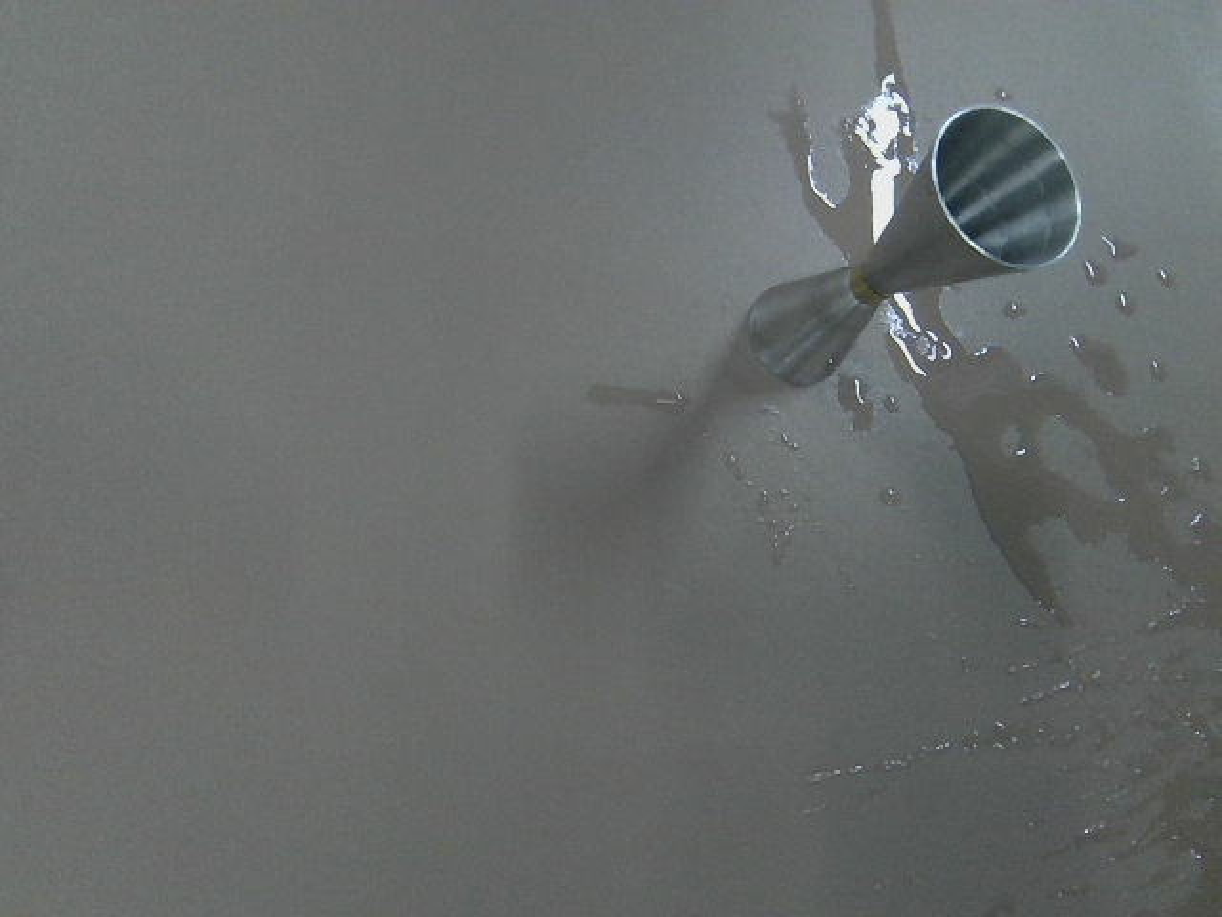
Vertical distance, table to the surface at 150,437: 0.0 centimetres.
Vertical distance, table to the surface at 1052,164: 11.3 centimetres.
